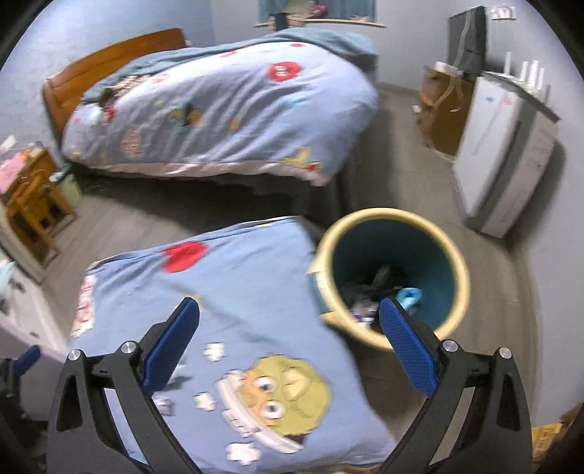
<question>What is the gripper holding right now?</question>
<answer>The gripper doesn't appear to be holding anything.</answer>
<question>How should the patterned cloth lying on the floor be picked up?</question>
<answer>Pinch a fold and lift slowly.</answer>
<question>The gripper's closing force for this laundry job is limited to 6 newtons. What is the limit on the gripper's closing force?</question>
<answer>The closing force is limited to 6 newtons.</answer>
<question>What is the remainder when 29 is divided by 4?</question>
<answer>The remainder is 1.</answer>
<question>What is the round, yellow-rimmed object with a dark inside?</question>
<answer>An open tub or basin.</answer>
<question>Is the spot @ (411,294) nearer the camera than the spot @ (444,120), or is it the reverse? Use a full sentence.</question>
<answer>Comparing how far the spot @ (411,294) and the spot @ (444,120) are from the camera, the nearer is the spot @ (411,294).</answer>
